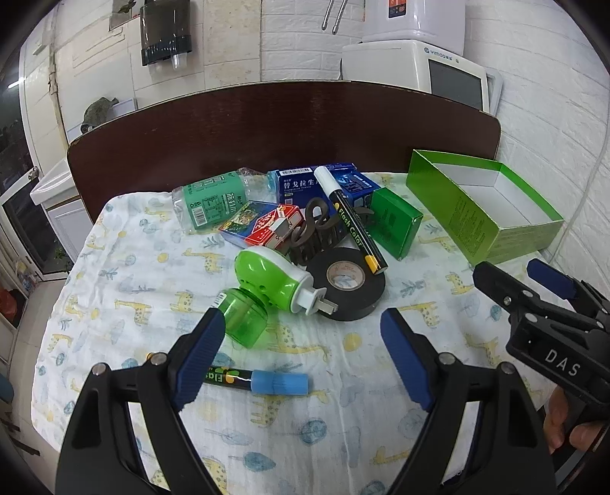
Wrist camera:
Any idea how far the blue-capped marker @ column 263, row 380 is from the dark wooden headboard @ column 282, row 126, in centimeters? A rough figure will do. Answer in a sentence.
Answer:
The blue-capped marker @ column 263, row 380 and the dark wooden headboard @ column 282, row 126 are 31 cm apart.
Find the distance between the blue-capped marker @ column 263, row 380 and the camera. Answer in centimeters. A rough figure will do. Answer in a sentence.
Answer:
The blue-capped marker @ column 263, row 380 is at a depth of 14 cm.
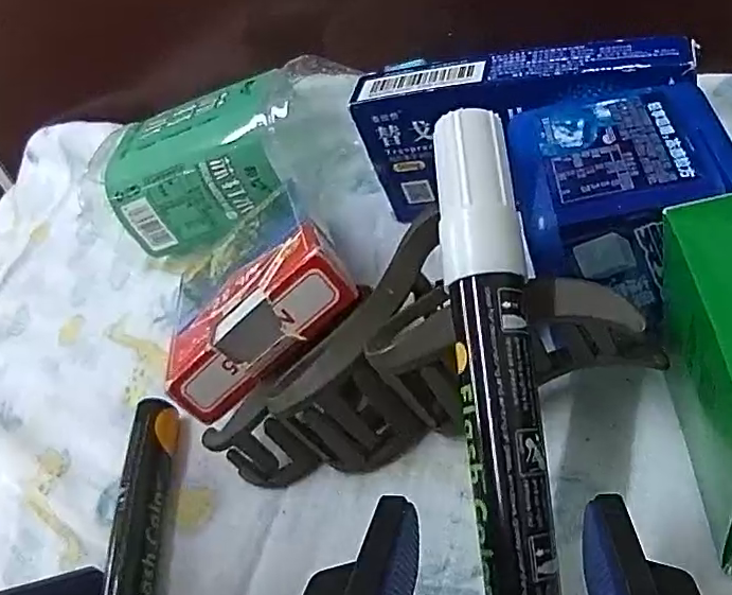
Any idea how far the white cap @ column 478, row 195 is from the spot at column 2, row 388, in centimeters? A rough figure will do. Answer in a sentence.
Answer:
The white cap @ column 478, row 195 and the spot at column 2, row 388 are 26 cm apart.
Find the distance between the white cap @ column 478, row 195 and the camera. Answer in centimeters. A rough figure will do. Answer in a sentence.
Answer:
The white cap @ column 478, row 195 is at a depth of 14 cm.
